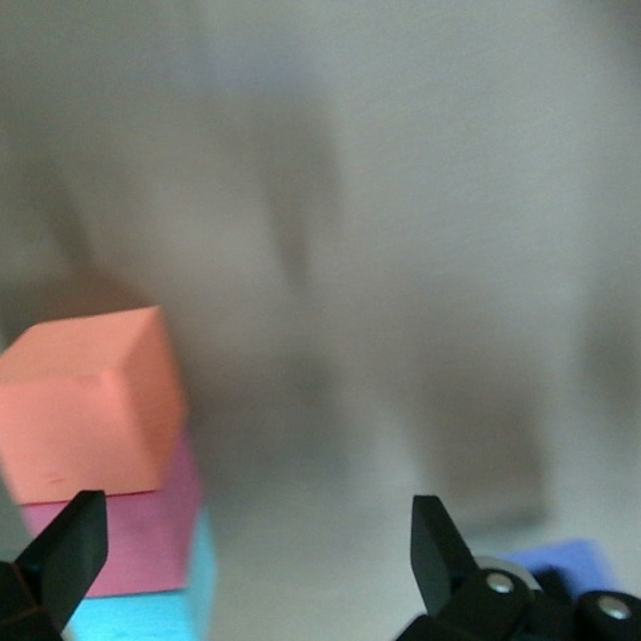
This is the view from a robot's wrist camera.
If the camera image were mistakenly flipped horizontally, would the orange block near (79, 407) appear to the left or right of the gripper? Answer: Right.
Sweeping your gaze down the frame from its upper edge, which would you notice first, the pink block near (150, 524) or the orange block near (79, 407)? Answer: The orange block.
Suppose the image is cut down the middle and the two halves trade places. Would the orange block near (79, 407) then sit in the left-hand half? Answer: No.
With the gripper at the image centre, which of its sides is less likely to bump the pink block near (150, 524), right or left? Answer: Right.
